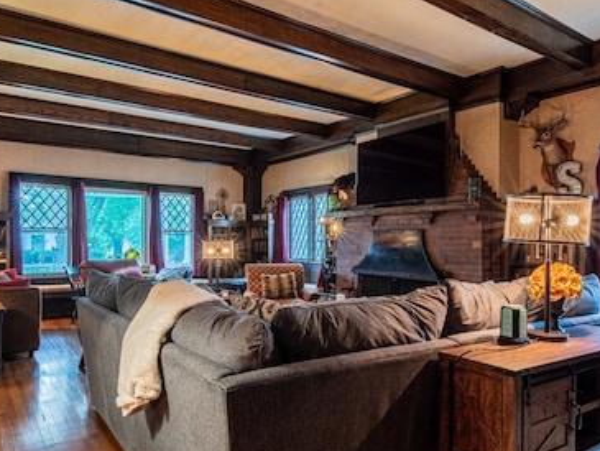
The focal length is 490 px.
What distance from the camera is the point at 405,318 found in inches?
78.5

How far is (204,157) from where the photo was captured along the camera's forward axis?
860 centimetres

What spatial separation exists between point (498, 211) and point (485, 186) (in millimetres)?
292

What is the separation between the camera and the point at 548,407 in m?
1.70

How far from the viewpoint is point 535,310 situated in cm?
255

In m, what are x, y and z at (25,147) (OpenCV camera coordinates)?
(-4.07, -1.15, 7.44)

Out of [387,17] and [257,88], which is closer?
[387,17]

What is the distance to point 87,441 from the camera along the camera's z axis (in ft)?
9.44

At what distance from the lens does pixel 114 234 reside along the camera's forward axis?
27.2ft

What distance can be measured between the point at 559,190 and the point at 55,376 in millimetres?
4840

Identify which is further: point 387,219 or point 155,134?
point 155,134

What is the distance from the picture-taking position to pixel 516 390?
1565 millimetres

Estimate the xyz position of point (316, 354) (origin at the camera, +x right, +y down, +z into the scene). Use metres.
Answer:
(0.06, 0.47, 1.74)

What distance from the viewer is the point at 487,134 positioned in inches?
191

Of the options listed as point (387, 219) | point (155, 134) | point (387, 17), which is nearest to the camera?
point (387, 17)

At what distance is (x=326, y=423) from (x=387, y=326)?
1.53 feet

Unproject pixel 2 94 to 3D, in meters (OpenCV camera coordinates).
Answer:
(-3.40, -1.49, 5.77)

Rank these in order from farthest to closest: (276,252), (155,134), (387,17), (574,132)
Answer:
(276,252) → (155,134) → (574,132) → (387,17)

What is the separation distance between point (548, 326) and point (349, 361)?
98 centimetres

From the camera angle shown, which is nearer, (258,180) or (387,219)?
(387,219)

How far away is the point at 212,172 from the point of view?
29.5 feet

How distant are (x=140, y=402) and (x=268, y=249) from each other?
7.02m

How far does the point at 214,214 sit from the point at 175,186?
2.74 feet
